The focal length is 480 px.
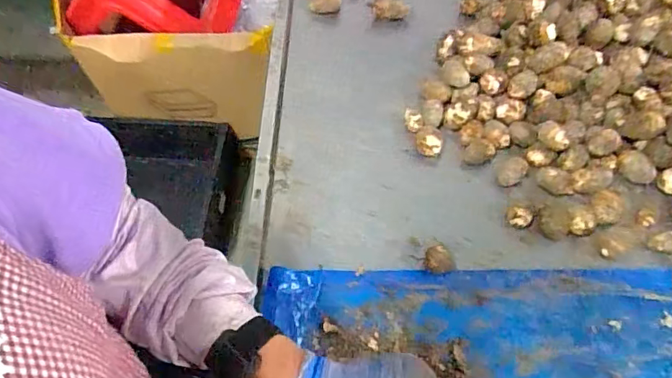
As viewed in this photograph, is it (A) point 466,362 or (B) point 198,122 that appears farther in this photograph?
(B) point 198,122

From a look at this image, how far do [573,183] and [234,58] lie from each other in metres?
1.024

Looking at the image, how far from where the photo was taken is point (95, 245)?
332mm

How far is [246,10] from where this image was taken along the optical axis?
1.530m

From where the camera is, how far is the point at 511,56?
721 millimetres

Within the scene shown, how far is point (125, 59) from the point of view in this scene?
1.407m

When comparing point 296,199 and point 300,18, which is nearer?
point 296,199

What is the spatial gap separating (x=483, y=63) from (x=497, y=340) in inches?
15.15

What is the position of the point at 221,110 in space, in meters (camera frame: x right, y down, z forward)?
(-0.369, -0.250, 1.542)

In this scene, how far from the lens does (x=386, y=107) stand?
0.766m

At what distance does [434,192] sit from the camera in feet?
2.221

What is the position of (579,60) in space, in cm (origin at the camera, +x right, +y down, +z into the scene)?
(34.5, -18.2, 71.0)

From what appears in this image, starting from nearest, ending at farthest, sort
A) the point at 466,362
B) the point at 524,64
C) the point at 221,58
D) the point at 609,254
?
the point at 466,362, the point at 609,254, the point at 524,64, the point at 221,58

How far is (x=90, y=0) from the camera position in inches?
55.62

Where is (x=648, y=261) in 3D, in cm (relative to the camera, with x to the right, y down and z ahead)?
(38.9, 9.0, 61.9)

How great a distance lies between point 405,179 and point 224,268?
376 millimetres

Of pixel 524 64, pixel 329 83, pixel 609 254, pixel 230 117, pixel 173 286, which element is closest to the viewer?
pixel 173 286

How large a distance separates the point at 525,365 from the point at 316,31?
24.68 inches

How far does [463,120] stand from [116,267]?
20.56 inches

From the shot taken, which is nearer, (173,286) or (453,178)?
(173,286)

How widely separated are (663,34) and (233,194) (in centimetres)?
140.9

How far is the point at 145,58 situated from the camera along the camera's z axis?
4.612ft

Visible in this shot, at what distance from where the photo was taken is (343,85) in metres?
0.817
